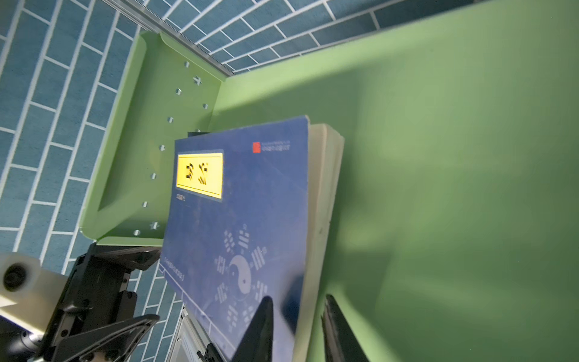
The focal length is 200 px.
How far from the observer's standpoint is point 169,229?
19.8 cm

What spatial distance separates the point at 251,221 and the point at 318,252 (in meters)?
0.042

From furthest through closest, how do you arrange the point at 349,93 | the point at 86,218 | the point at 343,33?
the point at 343,33
the point at 86,218
the point at 349,93

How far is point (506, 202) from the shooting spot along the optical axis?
7.4cm

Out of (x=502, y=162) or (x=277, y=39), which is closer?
(x=502, y=162)

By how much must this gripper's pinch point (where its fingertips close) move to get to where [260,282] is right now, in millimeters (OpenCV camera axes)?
(-17, -5, 12)

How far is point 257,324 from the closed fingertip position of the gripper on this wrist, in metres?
0.022

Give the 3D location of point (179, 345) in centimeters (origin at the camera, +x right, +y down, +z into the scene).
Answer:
(-39.7, 50.6, 70.6)

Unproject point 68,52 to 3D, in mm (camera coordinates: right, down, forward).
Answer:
(-485, -276, 441)

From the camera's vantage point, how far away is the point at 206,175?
15.9 cm

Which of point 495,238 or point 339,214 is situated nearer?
point 495,238

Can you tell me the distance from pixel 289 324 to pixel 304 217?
0.148ft

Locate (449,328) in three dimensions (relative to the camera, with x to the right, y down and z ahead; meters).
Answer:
(0.059, 0.050, 0.078)

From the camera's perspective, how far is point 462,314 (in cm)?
7.6

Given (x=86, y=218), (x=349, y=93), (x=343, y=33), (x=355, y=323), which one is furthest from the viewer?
(x=343, y=33)

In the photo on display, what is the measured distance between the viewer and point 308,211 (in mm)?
97

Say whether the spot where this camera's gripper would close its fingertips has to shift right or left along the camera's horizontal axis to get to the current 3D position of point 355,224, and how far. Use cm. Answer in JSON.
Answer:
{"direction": "right", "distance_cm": 3.4}

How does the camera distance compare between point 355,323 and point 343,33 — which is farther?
point 343,33

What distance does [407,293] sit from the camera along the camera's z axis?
0.292 ft

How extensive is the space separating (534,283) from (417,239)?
1.37 inches

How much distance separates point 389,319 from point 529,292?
4.8 centimetres

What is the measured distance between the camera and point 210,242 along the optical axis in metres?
0.147

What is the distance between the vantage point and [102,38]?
0.473 meters

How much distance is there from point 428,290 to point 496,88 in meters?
0.082

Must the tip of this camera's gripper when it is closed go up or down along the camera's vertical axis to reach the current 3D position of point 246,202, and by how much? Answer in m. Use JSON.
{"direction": "up", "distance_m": 0.043}

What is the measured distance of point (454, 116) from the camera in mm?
90

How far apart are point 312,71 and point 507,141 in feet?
0.391
